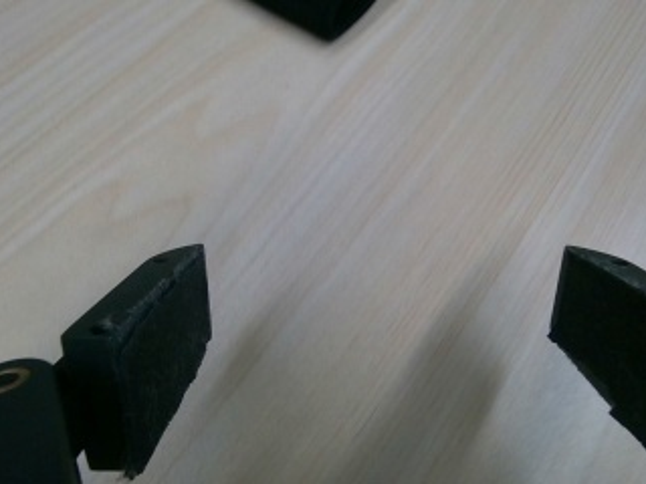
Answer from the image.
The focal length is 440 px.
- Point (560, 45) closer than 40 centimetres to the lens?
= yes
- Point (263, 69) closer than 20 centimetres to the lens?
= yes
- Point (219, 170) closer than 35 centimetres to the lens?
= yes
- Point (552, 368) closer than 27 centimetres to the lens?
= yes
